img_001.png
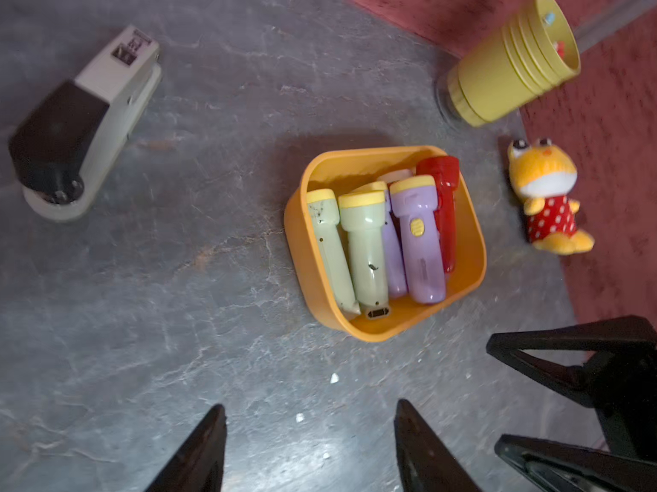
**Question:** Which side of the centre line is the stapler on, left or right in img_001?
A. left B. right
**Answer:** A. left

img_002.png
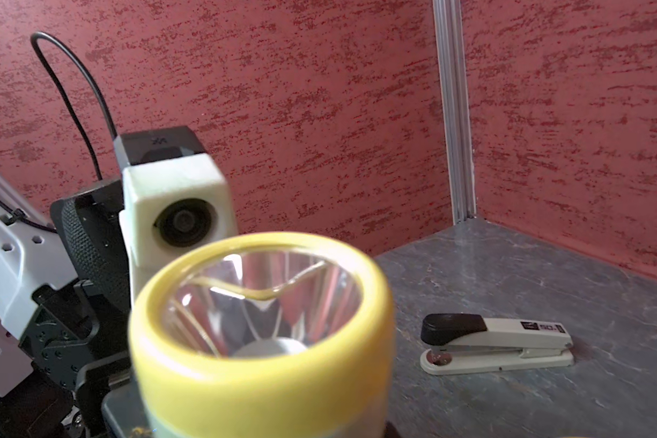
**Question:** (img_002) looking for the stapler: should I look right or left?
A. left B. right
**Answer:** B. right

